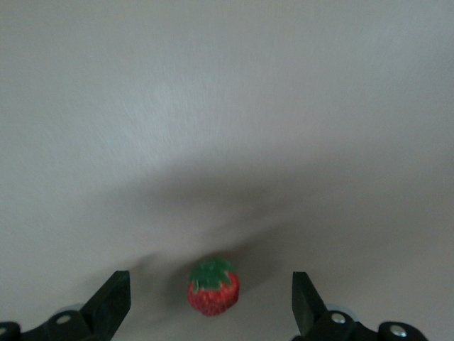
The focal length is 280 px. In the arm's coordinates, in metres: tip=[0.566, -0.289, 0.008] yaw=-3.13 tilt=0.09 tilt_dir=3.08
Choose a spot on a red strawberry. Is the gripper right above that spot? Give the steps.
Red strawberry: pixel (213, 288)
Going straight down, the gripper lands at: (211, 277)
Offset right in the image ≈ 0.001 m
Offset up in the image ≈ -0.005 m
Image right, in the arm's axes = (cos(yaw), sin(yaw)) = (cos(-3.13), sin(-3.13)) = (-1.000, -0.012)
Image up, in the arm's axes = (-sin(yaw), cos(yaw)) = (0.012, -1.000)
Move = offset right × image right + offset up × image up = 0.001 × (-1.000, -0.012) + (-0.005) × (0.012, -1.000) = (-0.001, 0.005) m
Goal = tip + move = (0.566, -0.289) + (-0.001, 0.005) = (0.565, -0.284) m
Length of the move = √((-0.001)² + 0.005²) = 0.005 m
Lined up (within 0.02 m)? 0.005 < 0.02, so yes
